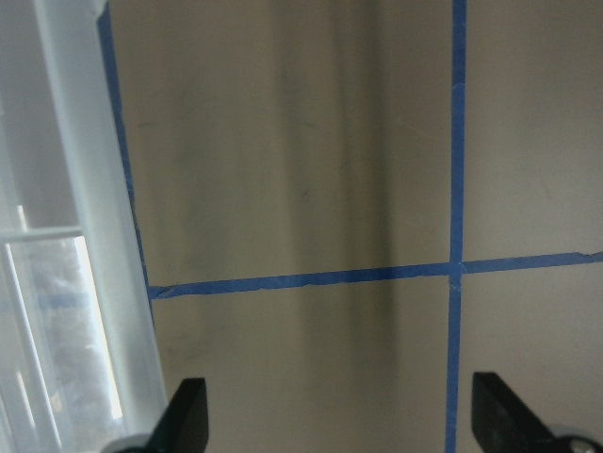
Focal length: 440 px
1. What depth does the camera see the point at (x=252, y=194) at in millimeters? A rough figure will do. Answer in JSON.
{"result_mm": 313}
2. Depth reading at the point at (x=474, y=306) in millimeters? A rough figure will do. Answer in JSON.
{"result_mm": 350}
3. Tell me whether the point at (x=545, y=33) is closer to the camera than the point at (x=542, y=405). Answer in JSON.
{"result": true}
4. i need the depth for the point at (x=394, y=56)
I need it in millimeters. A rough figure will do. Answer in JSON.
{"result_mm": 303}
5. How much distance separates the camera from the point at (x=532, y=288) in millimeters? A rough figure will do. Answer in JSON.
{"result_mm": 351}
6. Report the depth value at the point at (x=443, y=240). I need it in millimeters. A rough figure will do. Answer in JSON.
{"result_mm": 335}
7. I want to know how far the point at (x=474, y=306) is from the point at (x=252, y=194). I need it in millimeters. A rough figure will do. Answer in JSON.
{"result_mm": 196}
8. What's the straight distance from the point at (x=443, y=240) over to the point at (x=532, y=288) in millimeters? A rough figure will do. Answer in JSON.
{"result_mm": 88}
